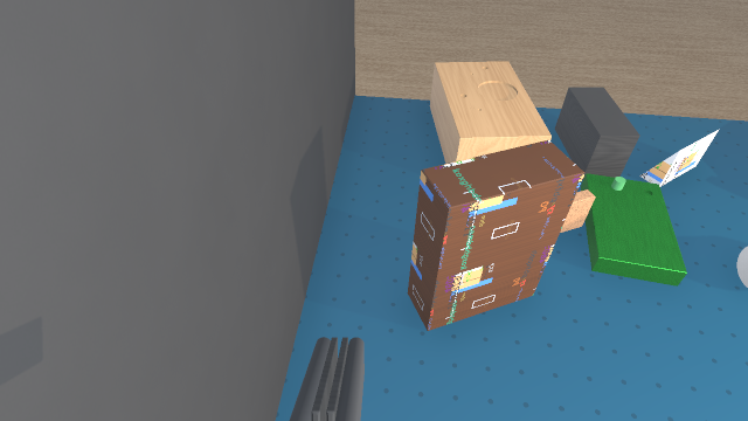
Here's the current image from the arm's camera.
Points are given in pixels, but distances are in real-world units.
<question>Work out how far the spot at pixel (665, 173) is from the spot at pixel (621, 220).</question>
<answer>5 inches</answer>
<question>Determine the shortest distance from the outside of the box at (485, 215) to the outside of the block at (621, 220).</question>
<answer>3 inches</answer>
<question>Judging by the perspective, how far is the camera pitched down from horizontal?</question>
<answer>44°</answer>
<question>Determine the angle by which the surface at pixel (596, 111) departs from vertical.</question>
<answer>90°</answer>
